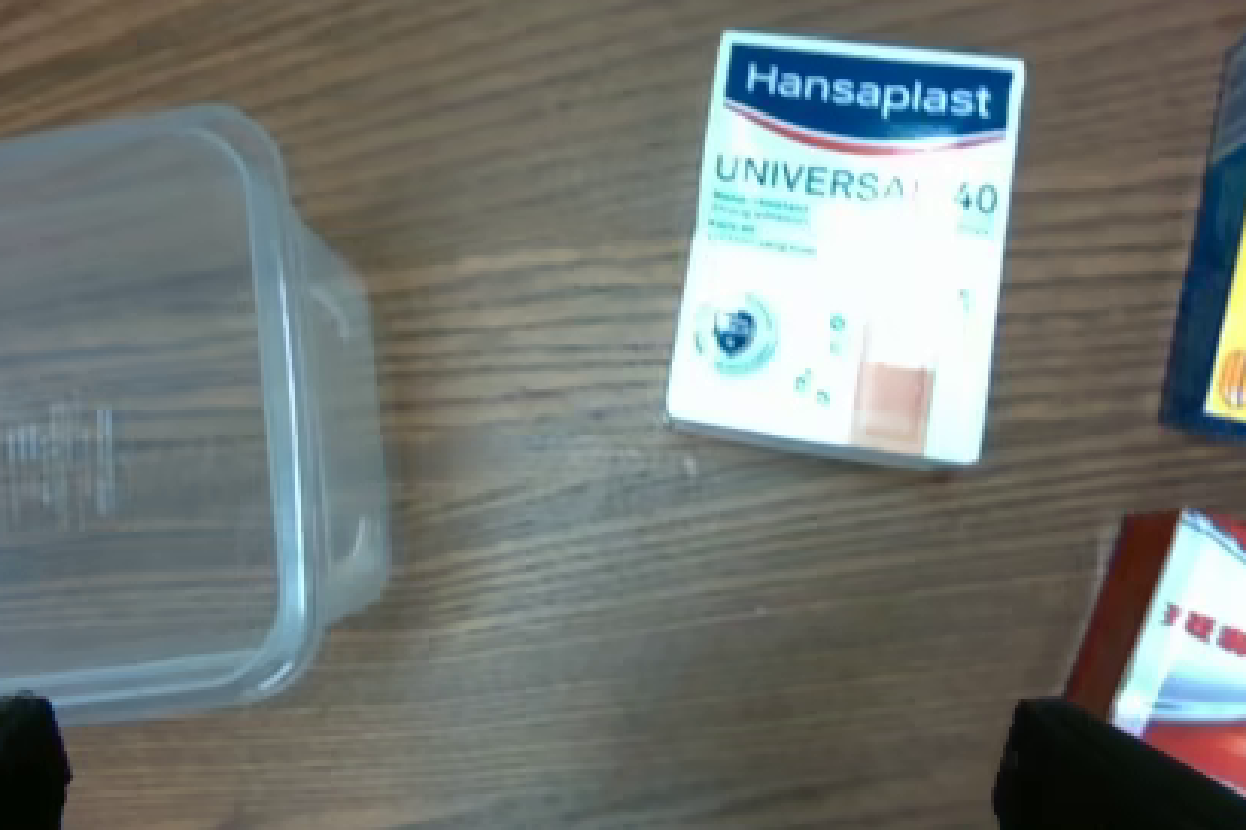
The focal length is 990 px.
Any idea how wide the white Hansaplast box is? A rough figure will do. Tell me briefly.
The real-world width of the white Hansaplast box is close to 3 inches.

I'd like the real length of the white Hansaplast box, please. A rough figure will do. Tell me briefly.
The estimate for the length of the white Hansaplast box is 4 inches.

At what distance from the camera does the white Hansaplast box appear? A rough figure will do. Tell me briefly.
The white Hansaplast box has a depth from the camera of 10 inches.

